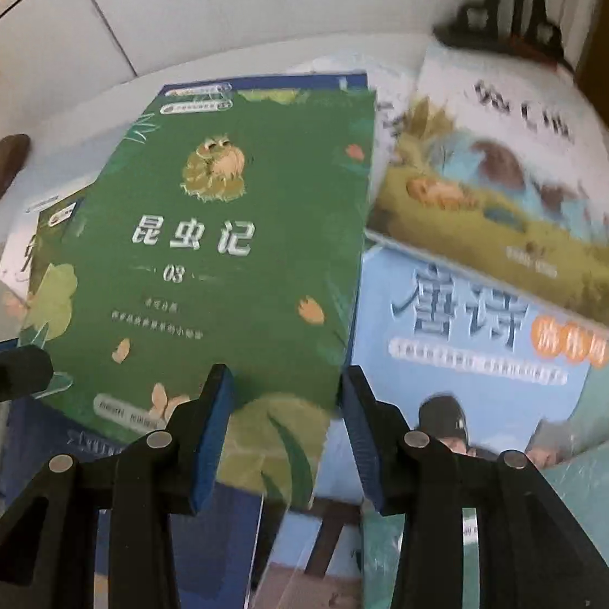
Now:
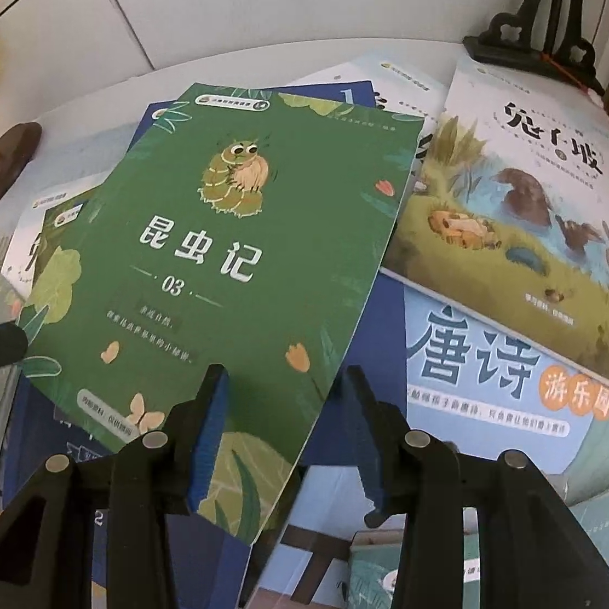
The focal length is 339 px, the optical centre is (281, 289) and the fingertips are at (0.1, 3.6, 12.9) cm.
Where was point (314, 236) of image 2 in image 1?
[298, 206]
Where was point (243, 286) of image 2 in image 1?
[243, 259]
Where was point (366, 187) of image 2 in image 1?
[337, 155]
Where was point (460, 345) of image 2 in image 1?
[448, 301]
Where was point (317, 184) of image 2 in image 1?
[298, 161]
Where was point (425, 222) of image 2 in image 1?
[403, 189]
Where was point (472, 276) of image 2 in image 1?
[453, 235]
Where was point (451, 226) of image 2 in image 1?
[429, 191]
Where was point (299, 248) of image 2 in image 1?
[285, 218]
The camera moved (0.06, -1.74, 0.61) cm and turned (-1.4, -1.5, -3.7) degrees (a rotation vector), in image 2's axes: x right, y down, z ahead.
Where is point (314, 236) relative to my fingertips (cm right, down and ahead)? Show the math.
Match in image 1: (298, 206)
Lens distortion: small
Without the rotation = (298, 206) rotated by (1.4, 1.5, 3.7) degrees = (313, 199)
Shift in y = 199 - 236 = -37 px
Pixels from centre = 199 - 289 = -90 px
Depth = (focal length × move down - pixels from centre × move ahead) / shift = (339 × (-1.74) - (-90) × 0.61) / (-37) = (-589.86 - (-54.9)) / (-37) = -534.96 / (-37) = 14.5 cm
Right of the camera = (x - centre x) × depth / focal length = (314 - 281) × 14.5 / 339 = 1.4 cm
Down from the camera = (y - centre y) × depth / focal length = (236 - 289) × 14.5 / 339 = -2.3 cm
Offset = (right, down, depth) - fingertips = (1.4, -2.3, 14.5) - (0.1, 3.6, 12.9) = (1.3, -5.9, 1.6) cm
Would the fingertips close on that exact spot? no
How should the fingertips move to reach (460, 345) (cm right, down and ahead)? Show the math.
Match in image 1: (448, 301)
Lens distortion: too large to triangulate
Estimated depth ≈ 13.0 cm
Right of the camera ≈ 7.7 cm
Down from the camera ≈ 2.4 cm
Offset = (right, down, depth) - fingertips = (7.7, 2.4, 13.0) - (0.1, 3.6, 12.9) = (7.6, -1.2, 0.1) cm
Would the fingertips close on that exact spot? no
